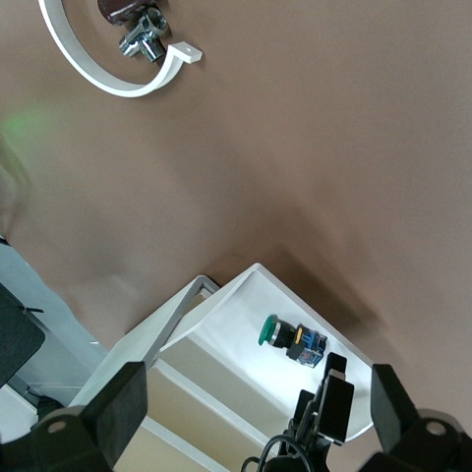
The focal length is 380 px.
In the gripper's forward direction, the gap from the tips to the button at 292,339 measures 11.5 inches.
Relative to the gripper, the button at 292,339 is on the right.
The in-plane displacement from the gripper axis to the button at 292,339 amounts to 0.9 inches right and 3.3 inches down.
